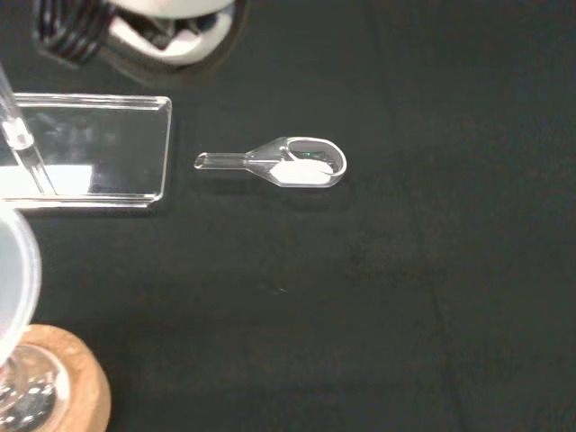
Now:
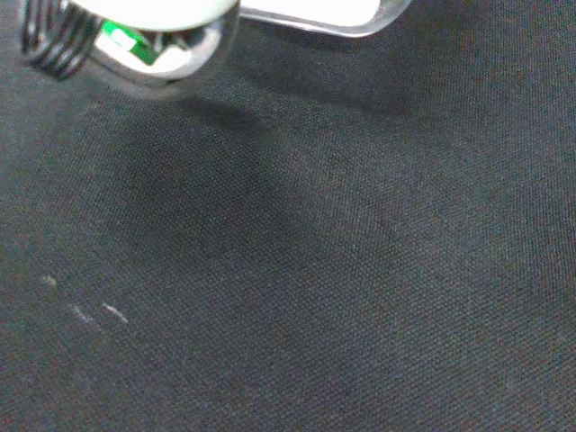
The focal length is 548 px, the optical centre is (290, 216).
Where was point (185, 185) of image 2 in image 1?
[289, 248]
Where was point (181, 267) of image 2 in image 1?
[297, 274]
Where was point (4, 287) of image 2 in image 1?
[248, 290]
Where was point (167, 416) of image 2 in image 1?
[309, 314]
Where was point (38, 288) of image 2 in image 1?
[258, 288]
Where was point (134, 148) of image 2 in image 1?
[268, 239]
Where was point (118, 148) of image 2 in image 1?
[263, 241]
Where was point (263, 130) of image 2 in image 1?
[307, 224]
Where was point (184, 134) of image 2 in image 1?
[282, 231]
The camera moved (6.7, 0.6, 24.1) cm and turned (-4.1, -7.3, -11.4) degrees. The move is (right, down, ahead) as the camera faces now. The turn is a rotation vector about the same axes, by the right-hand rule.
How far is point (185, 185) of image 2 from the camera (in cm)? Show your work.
Match in image 1: (289, 248)
Lens distortion: small
Without the rotation = (289, 248) rotated by (4.1, 7.3, 11.4) degrees = (356, 215)
Disparity in x = 356 − 185 = 171 px
Pixels from centre = 356 − 290 = 66 px
Depth = (focal length × move right − pixels from centre × move ahead) ÷ disparity = (548 × 6.7 − 66 × 24.1) ÷ 171 = (3671.6 − 1590.6) ÷ 171 = 2081 ÷ 171 = 12.2 cm
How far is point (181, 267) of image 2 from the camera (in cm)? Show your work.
Match in image 1: (297, 274)
Lens distortion: small
Without the rotation = (297, 274) rotated by (4.1, 7.3, 11.4) degrees = (359, 242)
Disparity in x = 359 − 181 = 178 px
Pixels from centre = 359 − 290 = 69 px
Depth = (focal length × move right − pixels from centre × move ahead) ÷ disparity = (548 × 6.7 − 69 × 24.1) ÷ 178 = (3671.6 − 1662.9) ÷ 178 = 2008.7 ÷ 178 = 11.3 cm
